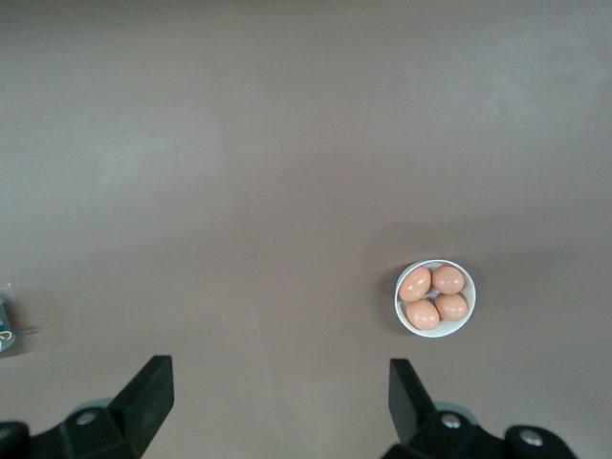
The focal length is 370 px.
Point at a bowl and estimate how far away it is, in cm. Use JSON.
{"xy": [447, 327], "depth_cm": 55.4}
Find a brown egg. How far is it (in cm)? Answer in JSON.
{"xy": [447, 277], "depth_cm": 53.1}
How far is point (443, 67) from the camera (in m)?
0.531
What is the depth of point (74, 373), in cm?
60.7
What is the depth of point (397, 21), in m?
0.521
